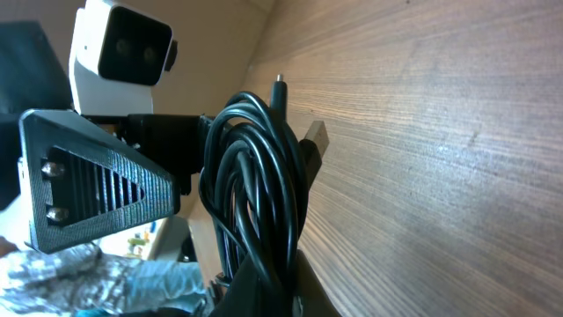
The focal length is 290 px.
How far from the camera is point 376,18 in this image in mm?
377

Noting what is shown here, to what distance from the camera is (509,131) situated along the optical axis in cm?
19.9

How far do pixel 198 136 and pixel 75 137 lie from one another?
106 mm

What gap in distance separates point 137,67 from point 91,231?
106 mm

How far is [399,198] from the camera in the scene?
0.849 ft

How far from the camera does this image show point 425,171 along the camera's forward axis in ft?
0.81

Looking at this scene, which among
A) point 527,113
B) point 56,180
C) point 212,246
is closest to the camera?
point 56,180

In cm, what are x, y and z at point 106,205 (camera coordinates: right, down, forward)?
(-7.2, 2.0, 11.8)

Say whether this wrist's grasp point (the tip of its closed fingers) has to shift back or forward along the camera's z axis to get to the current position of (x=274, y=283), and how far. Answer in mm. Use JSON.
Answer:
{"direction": "back", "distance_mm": 23}

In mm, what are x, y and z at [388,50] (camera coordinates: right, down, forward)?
(130, -127, 335)

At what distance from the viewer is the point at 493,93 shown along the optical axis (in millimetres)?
216

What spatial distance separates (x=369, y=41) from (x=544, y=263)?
30.2 centimetres

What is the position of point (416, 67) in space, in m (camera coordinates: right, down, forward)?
(0.141, -0.093, 0.290)

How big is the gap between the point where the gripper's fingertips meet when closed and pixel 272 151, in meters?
0.04

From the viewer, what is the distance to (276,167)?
0.277 feet

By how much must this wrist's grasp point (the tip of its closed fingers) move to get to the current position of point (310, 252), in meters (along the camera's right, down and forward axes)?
(0.038, 0.079, 0.248)

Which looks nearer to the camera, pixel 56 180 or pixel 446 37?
pixel 56 180

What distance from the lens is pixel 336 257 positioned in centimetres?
30.3

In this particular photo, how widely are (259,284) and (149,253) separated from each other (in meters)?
2.27

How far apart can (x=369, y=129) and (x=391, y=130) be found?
0.03 m

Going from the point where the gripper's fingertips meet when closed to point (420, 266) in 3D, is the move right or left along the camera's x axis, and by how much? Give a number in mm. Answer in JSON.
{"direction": "right", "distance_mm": 112}

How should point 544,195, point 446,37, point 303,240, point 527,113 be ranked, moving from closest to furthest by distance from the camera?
1. point 544,195
2. point 527,113
3. point 446,37
4. point 303,240

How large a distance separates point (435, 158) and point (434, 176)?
16 mm

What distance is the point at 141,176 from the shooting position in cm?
11.1

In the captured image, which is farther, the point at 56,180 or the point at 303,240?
the point at 303,240

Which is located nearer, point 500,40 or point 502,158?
point 502,158

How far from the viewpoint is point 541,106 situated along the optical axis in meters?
0.19
